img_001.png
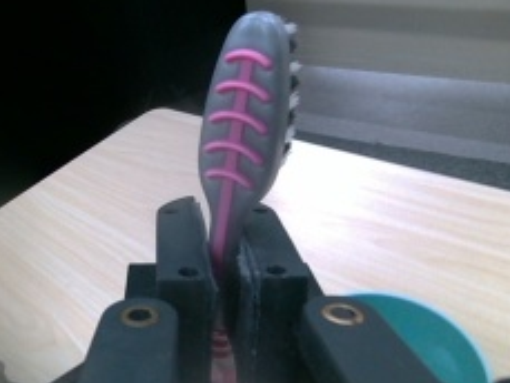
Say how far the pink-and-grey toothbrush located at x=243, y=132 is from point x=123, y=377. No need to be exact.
5 centimeters

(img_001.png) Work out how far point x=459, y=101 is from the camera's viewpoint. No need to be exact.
164 centimeters

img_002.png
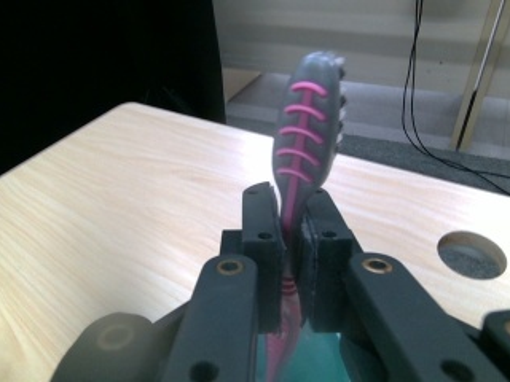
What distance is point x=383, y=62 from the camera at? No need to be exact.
133 centimeters

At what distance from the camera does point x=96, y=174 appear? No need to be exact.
45 centimeters

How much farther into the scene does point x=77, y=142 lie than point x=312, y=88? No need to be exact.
44 centimeters

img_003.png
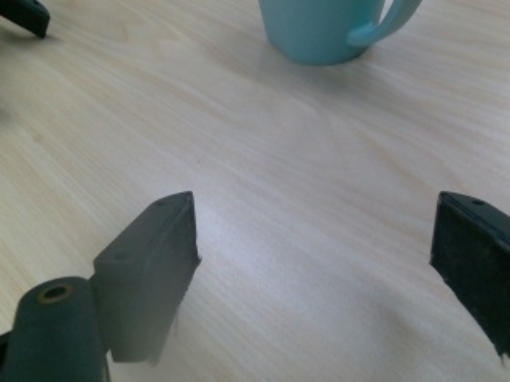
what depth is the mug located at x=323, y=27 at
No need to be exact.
19 centimeters

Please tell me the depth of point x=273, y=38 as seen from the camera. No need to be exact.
22 centimeters

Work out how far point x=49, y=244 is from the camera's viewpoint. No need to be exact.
16 centimeters

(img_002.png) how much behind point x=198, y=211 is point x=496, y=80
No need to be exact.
79 centimeters

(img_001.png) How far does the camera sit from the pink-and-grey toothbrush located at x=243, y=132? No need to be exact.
8 centimeters

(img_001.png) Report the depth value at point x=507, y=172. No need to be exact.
155 centimeters

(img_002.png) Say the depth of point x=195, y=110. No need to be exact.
148 centimeters

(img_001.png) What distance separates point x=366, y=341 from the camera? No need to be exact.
7 centimeters

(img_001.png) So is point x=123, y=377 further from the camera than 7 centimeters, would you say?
No

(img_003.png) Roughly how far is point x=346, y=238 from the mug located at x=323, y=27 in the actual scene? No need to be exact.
12 centimeters

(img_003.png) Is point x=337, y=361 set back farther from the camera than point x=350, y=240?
No

